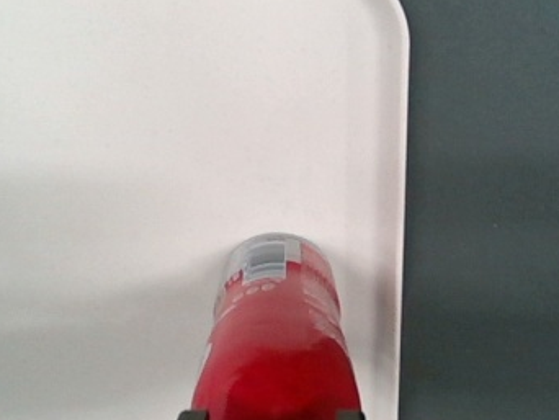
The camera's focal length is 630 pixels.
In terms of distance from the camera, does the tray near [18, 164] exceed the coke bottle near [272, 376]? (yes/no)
yes
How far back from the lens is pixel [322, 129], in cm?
27.2 cm
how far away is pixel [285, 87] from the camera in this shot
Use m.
0.267 m
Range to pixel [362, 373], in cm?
30.1 cm
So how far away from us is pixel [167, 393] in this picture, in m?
0.304 m
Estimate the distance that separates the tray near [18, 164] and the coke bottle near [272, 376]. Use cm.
16.7 cm
